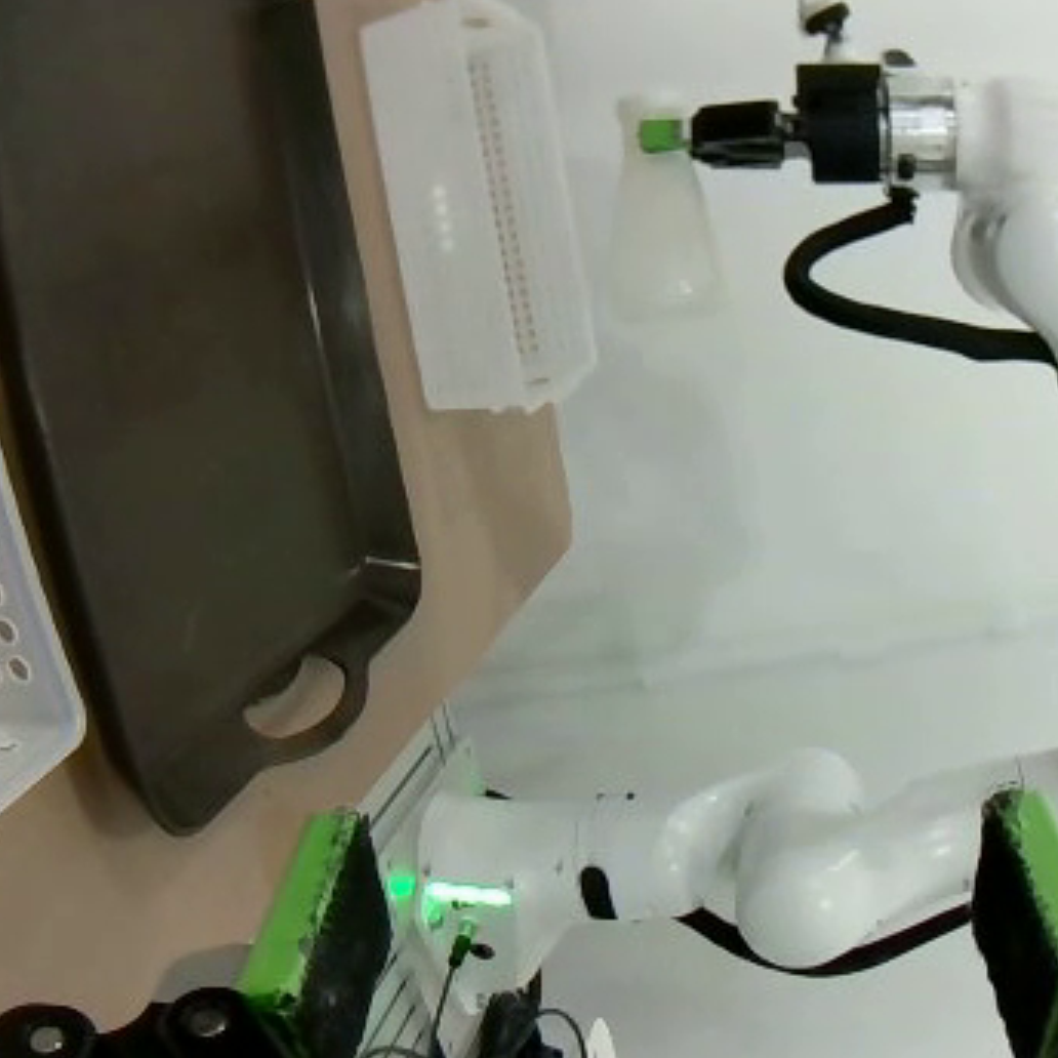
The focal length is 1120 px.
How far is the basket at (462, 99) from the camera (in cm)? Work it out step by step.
Physical size ≈ 27.7 cm
Edge pixels: (443, 0), (517, 408)
Size in the image = √((517 - 443)² + (408 - 0)²) = 415 px
Distance from the camera = focal length × physical size / size in the image = 1120 × 27.7 / 415 = 74.8 cm
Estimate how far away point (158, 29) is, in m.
0.46
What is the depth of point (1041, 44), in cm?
146.1
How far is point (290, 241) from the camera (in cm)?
58.4
